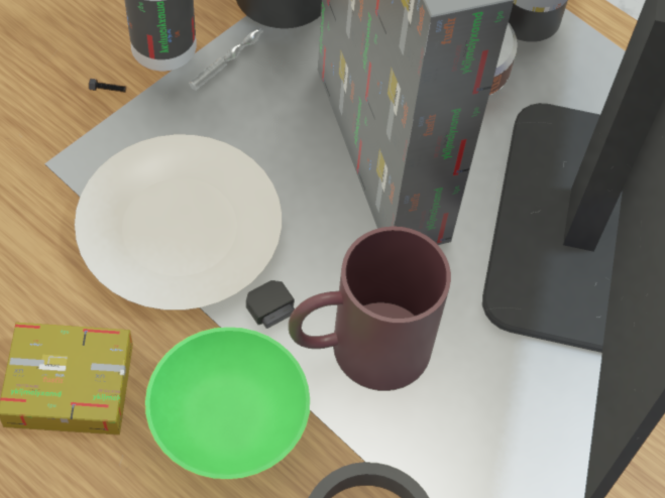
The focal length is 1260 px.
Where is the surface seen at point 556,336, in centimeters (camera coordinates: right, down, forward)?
(17.0, 6.6, 95.6)

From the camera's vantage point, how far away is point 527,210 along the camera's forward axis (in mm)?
1012

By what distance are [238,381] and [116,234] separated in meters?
0.158

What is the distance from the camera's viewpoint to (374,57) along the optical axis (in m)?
0.892

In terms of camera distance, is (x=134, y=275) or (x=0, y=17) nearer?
(x=134, y=275)

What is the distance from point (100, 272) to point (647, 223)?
0.411 m

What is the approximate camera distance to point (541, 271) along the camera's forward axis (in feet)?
3.227

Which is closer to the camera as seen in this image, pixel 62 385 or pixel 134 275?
pixel 62 385

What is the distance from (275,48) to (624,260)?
39.1 cm

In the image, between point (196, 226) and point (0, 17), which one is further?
point (0, 17)

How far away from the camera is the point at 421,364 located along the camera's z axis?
92.0 centimetres

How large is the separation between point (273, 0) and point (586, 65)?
0.278m

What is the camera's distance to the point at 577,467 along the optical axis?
2.999 ft

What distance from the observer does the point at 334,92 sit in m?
1.041

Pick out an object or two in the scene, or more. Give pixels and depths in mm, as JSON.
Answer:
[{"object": "bowl", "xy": [227, 402], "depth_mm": 921}, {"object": "mug", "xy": [386, 288], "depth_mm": 949}, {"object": "box", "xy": [412, 97], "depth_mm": 824}]

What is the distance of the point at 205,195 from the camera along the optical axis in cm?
101.1

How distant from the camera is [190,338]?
3.002 feet

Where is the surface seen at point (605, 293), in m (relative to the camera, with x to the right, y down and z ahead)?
(0.212, 0.035, 0.976)
